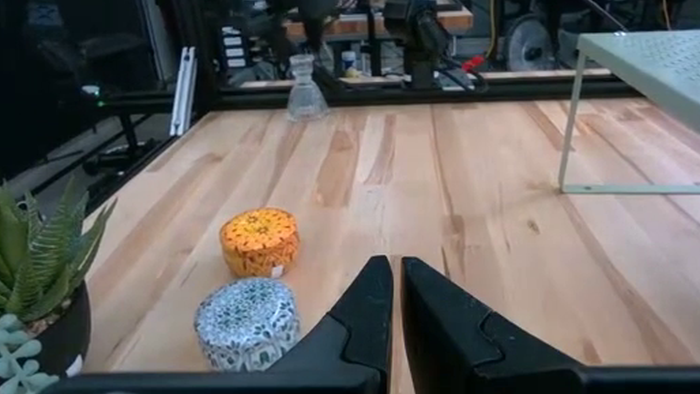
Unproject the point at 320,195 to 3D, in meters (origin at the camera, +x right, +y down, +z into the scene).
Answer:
(-0.031, -0.001, 0.480)

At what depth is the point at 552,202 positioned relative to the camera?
1.407 ft

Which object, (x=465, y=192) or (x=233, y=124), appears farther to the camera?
(x=233, y=124)

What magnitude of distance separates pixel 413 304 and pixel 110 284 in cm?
35.4

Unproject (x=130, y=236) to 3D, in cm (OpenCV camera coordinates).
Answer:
(-21.4, 3.9, 43.5)

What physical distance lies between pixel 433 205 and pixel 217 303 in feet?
0.802

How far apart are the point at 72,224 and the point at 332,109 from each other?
0.528m

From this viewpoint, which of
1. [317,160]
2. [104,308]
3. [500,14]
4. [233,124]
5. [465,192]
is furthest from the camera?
[500,14]

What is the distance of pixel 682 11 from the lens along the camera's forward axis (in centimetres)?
306.0

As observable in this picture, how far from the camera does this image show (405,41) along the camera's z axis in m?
0.713

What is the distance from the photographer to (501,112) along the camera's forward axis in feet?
2.179

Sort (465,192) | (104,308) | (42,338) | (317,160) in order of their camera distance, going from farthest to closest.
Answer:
(317,160) → (465,192) → (104,308) → (42,338)

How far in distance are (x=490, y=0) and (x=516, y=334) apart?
3199 mm

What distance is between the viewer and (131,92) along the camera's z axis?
2.714 ft

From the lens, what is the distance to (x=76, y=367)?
272 millimetres

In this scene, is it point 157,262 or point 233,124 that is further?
point 233,124

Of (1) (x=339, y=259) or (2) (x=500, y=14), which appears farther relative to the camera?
(2) (x=500, y=14)

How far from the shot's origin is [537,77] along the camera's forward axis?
750mm

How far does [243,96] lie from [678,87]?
0.671m

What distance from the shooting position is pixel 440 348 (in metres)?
0.075

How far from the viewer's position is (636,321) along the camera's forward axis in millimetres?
288

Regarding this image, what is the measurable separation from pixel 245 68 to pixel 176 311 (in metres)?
0.583

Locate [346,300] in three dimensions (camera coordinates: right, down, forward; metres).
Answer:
(-0.001, 0.019, 0.081)
